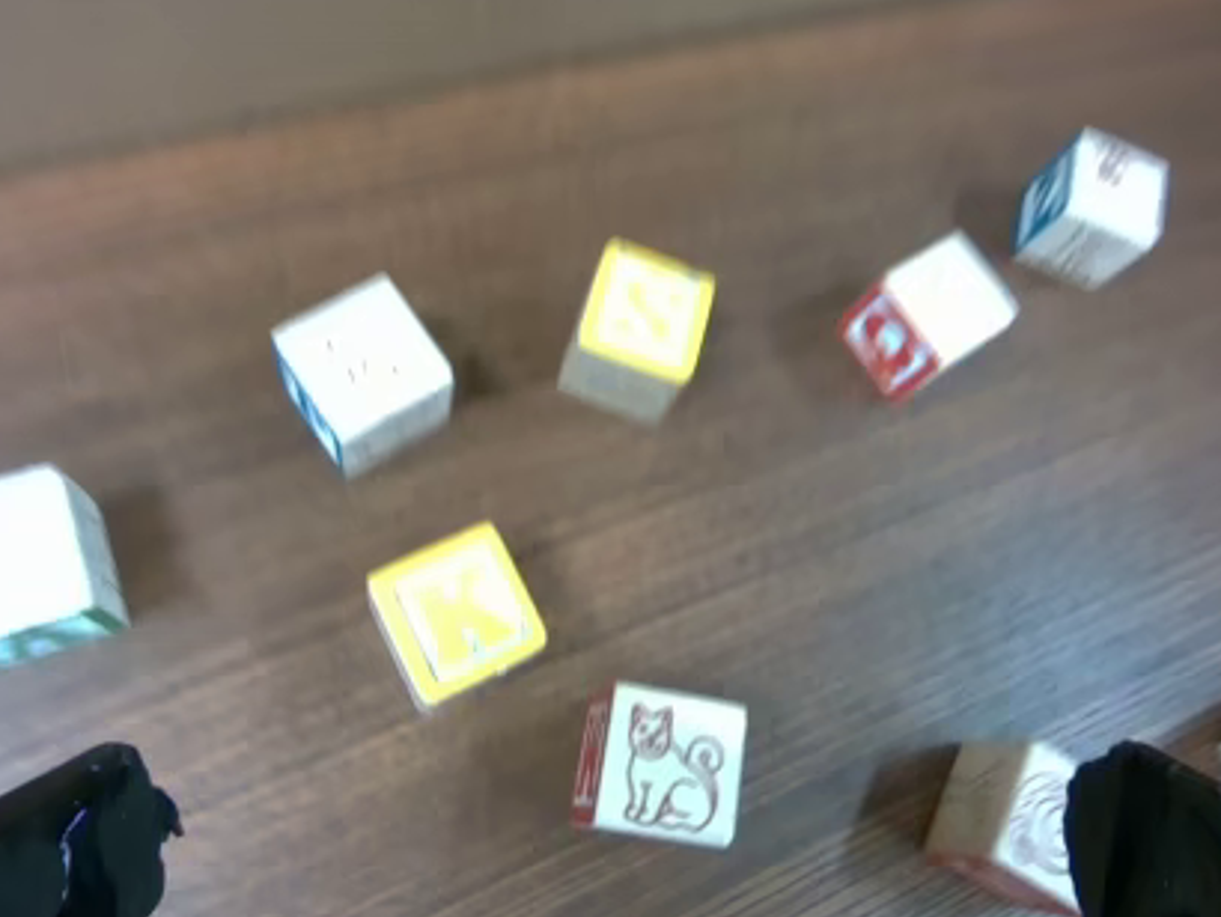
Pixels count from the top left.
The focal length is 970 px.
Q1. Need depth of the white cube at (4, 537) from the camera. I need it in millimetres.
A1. The camera is 194 mm from the white cube at (4, 537).

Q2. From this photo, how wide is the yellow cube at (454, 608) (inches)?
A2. It's about 1.2 in across.

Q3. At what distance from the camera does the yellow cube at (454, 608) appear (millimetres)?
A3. Maybe 210 mm.

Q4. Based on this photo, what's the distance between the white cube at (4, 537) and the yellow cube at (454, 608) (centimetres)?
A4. Around 9.2 cm, point to point.

